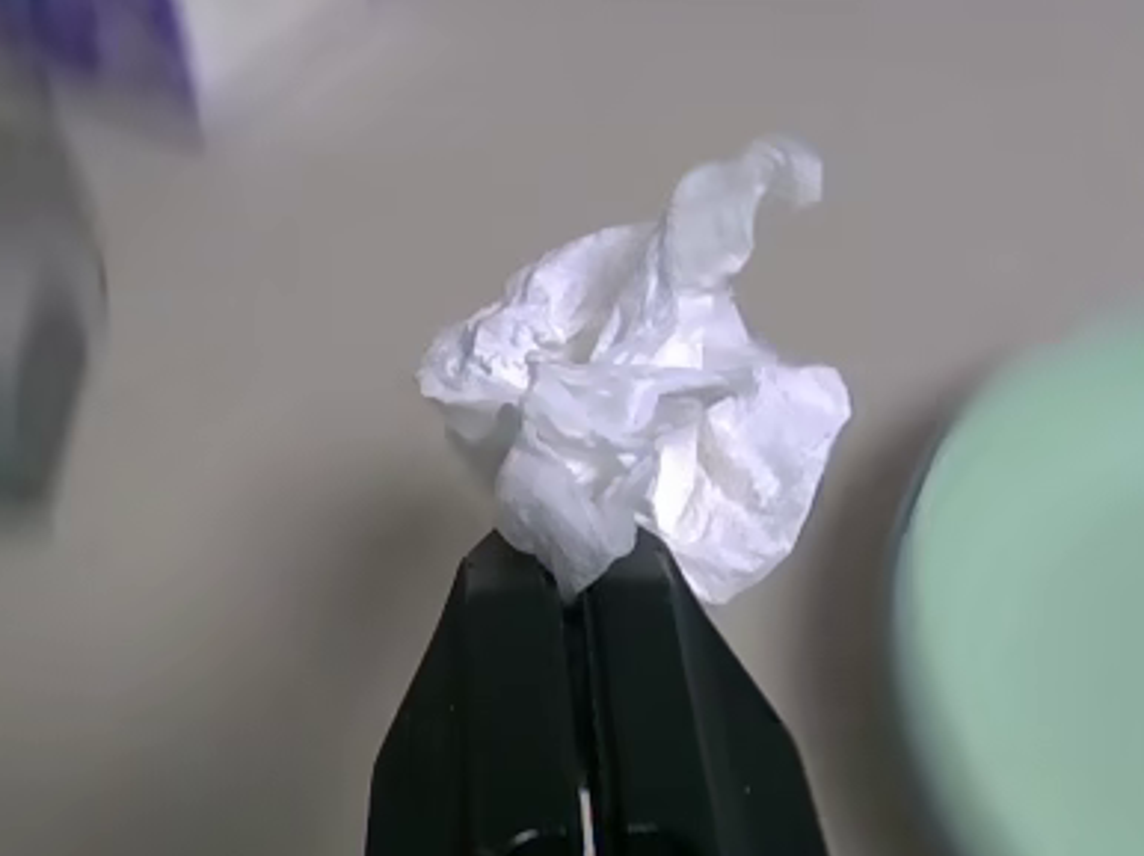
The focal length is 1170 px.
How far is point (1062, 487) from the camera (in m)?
0.223
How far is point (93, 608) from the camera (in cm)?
22.4
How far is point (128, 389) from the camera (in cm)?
26.4
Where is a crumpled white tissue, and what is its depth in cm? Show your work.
Pixel: (641, 398)
Edge pixels: (593, 234), (782, 559)
Apparent size = √((782 − 593)² + (559 − 234)²) = 376 px
Actual size ≈ 4.4 cm
Depth = focal length × actual size / apparent size = 1170 × 4.4 / 376 = 13.7 cm
